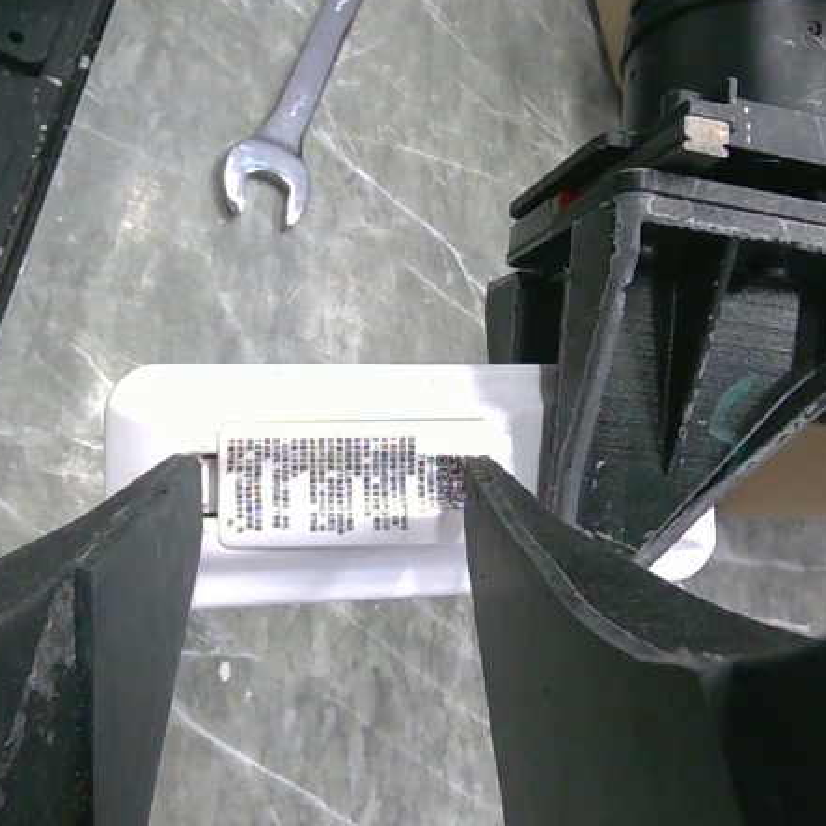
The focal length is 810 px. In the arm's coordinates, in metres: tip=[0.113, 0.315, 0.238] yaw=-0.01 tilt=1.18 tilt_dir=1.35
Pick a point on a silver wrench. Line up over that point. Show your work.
Silver wrench: at (265, 155)
Where the gripper would land: (317, 479)
Gap right in the picture ≈ 0.067 m (measured parallel to the ground, though from here the point appears left of the landing spot)
Gap up in the picture ≈ 0.198 m
Picture right, in the arm's axes = (cos(yaw), sin(yaw)) = (cos(-0.01), sin(-0.01)) = (1.000, -0.010)
Picture up, in the arm's axes = (-sin(yaw), cos(yaw)) = (0.010, 1.000)
Move = gap right · picture right + gap up · picture up = 0.067 · (1.000, -0.010) + 0.198 · (0.010, 1.000) = (0.069, 0.197) m
Target = tip + move = (0.113, 0.315) + (0.069, 0.197) = (0.182, 0.512) m
Distance to move = √(0.069² + 0.197²) = 0.209 m
Lined up to begin with (within 0.02 m)? 0.209 ≥ 0.02, so no
